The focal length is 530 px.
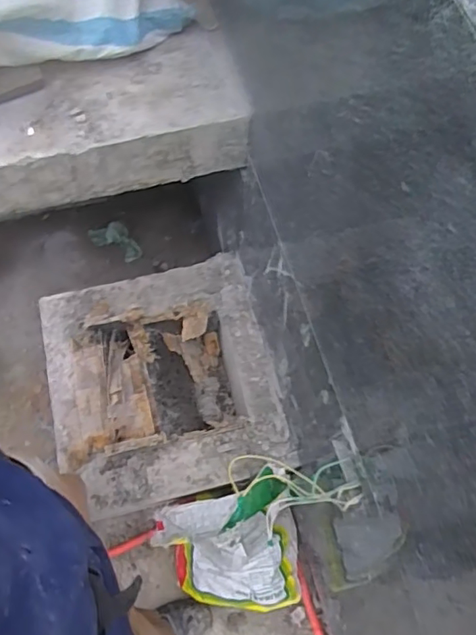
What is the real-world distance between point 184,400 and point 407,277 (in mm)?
755

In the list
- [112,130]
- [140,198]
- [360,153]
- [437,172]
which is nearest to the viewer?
[437,172]

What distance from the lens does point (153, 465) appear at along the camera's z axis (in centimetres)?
103.8

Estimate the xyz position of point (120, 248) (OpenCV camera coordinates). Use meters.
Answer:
(-0.350, -0.198, 1.513)

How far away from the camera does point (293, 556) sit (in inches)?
46.83

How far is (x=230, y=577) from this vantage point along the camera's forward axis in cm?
113.4

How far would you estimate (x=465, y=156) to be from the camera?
15.68 inches

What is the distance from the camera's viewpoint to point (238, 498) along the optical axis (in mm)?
1013

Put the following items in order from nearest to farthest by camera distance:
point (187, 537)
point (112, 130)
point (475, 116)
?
point (475, 116), point (112, 130), point (187, 537)

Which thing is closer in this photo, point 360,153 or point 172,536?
point 360,153

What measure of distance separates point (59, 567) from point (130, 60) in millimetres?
761

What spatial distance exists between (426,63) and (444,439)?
12.85 inches

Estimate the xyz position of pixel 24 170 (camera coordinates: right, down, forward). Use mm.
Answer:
(-335, -226, 792)

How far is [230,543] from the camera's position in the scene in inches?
42.35

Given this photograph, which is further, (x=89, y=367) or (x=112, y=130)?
(x=89, y=367)

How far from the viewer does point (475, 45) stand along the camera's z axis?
0.362 metres

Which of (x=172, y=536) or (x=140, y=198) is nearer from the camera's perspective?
(x=172, y=536)

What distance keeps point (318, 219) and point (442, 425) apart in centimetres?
29.2

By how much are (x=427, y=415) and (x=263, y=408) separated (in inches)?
22.69

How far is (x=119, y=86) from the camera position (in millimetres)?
831

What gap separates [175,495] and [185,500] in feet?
0.212

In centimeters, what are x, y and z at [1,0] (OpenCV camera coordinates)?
(-33.3, -44.0, 71.3)

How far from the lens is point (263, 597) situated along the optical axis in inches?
44.75
